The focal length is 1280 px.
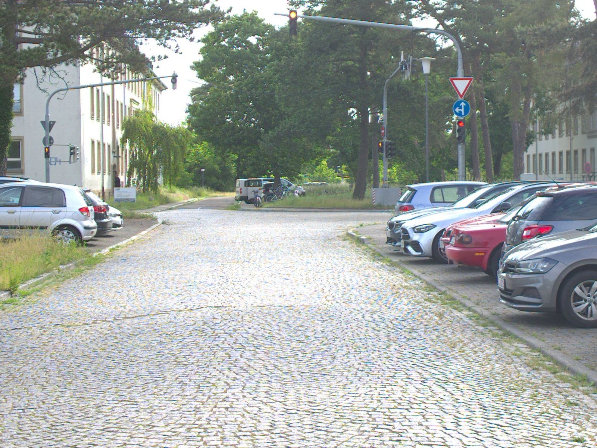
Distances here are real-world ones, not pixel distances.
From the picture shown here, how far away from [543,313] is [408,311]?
2.13 meters

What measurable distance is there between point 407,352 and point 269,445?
14.0ft

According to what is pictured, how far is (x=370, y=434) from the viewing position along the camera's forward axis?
7.68 metres

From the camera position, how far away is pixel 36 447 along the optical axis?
7284 mm

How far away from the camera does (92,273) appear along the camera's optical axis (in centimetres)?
2181

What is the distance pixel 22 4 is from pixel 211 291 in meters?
35.4

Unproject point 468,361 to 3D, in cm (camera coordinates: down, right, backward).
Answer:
(117, 146, -1095)

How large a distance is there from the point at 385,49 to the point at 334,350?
63703 mm

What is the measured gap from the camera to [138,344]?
11.8m

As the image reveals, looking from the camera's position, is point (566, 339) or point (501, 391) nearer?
point (501, 391)

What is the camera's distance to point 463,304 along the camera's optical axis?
650 inches

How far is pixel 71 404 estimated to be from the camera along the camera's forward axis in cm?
875

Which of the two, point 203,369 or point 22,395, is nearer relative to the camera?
point 22,395

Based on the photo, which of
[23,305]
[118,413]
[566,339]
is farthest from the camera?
[23,305]

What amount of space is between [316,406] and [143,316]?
20.7ft

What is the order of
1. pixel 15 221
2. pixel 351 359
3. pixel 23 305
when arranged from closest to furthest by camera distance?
1. pixel 351 359
2. pixel 23 305
3. pixel 15 221

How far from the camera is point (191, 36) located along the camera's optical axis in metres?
46.7

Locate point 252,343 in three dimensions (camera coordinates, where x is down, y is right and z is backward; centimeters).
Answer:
(109, -42, -1169)

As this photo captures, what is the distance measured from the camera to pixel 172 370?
1015 centimetres

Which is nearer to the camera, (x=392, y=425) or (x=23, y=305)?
(x=392, y=425)

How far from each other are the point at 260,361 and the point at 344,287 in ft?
25.2

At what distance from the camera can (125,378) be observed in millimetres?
9883

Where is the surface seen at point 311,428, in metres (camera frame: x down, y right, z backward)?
(1.25, 0.08, -7.86)
